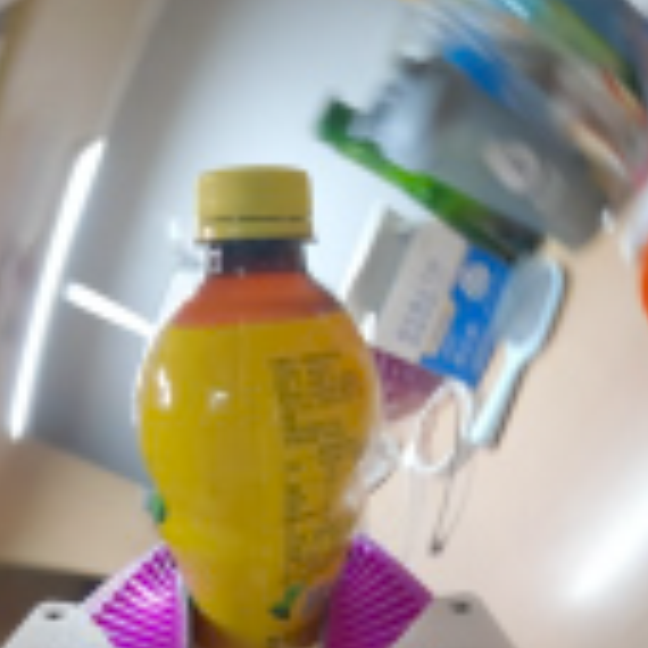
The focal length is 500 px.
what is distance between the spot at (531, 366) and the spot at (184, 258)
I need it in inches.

Best guess: 19 inches.

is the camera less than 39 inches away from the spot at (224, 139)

Yep.

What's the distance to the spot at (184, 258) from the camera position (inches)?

The depth is 27 inches.

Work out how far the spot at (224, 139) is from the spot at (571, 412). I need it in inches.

I'd say 20 inches.

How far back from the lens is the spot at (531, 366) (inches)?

Approximately 17 inches.

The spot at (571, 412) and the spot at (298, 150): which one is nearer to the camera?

The spot at (571, 412) is closer.

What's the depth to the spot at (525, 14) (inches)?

Depth: 13 inches.

